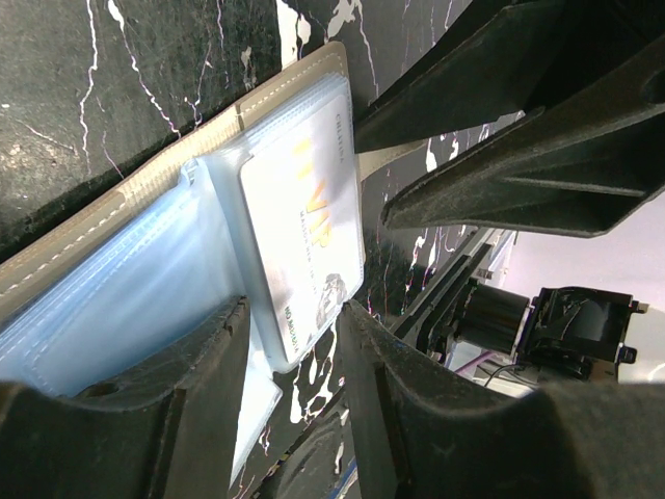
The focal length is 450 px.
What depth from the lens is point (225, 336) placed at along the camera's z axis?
10.7cm

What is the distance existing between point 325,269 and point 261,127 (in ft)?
0.21

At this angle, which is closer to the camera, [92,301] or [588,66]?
[92,301]

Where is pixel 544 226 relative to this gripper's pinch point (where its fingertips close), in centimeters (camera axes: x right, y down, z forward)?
(8.7, -2.7, 1.2)

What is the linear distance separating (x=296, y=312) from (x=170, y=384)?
0.09 m

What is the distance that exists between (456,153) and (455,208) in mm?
190

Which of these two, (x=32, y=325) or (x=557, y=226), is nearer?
(x=32, y=325)

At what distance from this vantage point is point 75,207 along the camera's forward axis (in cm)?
9.2

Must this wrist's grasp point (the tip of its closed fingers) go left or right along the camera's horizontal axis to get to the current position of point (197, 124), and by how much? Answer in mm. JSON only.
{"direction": "left", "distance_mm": 22}

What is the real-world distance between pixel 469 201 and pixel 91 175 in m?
0.11

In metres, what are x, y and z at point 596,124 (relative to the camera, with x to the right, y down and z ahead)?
(0.068, -0.032, 0.121)

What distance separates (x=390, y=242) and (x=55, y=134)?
7.88 inches

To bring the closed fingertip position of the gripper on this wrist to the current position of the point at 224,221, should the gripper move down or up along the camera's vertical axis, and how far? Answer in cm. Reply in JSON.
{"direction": "up", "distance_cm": 2.7}

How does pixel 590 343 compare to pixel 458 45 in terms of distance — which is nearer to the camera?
pixel 458 45

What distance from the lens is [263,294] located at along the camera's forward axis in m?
0.14

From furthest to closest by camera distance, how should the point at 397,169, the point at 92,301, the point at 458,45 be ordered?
the point at 397,169 > the point at 458,45 > the point at 92,301

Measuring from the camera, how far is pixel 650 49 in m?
0.12

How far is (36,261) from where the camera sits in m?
0.08

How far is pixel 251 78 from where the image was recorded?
0.423 feet

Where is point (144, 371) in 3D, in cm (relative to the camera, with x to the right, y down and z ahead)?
(-3.5, 2.3, 8.2)

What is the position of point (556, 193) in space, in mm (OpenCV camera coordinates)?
(78, -19, 163)

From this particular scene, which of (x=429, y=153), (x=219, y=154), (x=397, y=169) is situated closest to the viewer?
(x=219, y=154)

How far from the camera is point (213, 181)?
11.7cm

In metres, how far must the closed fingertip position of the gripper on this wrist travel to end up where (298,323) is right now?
0.02

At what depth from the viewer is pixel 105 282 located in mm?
92

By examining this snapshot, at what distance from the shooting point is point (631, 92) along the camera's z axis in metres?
0.12
